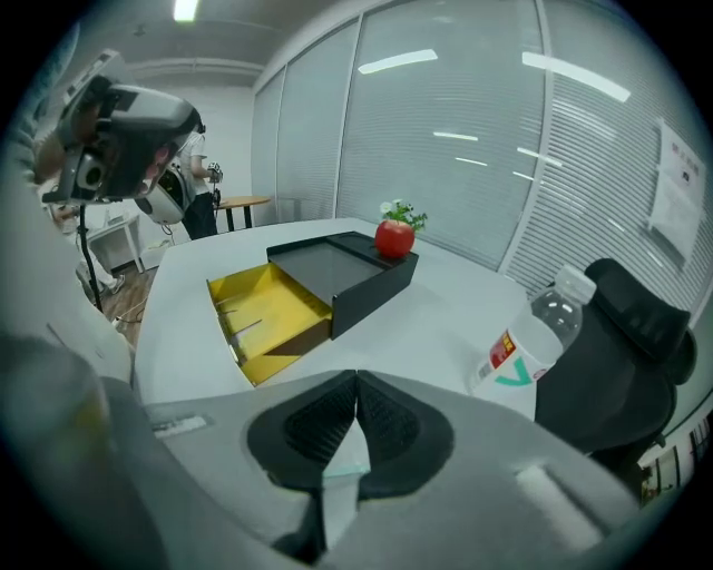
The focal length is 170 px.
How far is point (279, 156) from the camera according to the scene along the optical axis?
4.945 ft

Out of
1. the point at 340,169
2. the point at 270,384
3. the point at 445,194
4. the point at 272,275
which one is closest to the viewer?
the point at 270,384

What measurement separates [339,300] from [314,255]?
0.162 m

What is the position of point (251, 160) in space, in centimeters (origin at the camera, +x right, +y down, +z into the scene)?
(-170.9, -203.9, 207.1)

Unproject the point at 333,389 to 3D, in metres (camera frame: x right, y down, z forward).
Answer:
(-0.013, 0.055, 0.082)

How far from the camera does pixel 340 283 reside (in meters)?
0.257

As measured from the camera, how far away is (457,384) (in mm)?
194

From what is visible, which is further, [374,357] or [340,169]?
[340,169]

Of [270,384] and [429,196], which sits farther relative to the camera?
[429,196]

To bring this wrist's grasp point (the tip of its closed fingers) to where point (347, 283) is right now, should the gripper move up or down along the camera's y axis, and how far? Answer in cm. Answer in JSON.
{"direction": "up", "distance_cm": 5.9}

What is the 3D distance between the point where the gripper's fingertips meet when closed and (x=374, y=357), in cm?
13.0

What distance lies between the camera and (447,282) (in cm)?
45.2

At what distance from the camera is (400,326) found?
281mm

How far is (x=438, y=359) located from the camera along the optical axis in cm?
23.0

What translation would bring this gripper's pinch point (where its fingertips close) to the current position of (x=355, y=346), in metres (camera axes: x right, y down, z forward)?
(0.005, 0.033, 0.129)

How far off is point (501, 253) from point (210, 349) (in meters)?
0.956

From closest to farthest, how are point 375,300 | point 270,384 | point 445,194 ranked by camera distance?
1. point 270,384
2. point 375,300
3. point 445,194

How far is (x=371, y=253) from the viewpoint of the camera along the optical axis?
0.345m

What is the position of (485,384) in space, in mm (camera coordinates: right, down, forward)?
(153, 117, 157)

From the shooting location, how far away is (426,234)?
814 millimetres

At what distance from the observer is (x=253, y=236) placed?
563mm

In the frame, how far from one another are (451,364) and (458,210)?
2.350ft

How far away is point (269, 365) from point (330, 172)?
134.1 centimetres

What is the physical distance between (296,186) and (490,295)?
174.7 cm

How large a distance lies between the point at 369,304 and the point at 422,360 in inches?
4.73

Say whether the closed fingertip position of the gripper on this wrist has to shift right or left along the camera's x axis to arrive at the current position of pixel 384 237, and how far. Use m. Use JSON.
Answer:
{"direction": "right", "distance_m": 0.059}

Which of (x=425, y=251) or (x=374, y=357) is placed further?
(x=425, y=251)
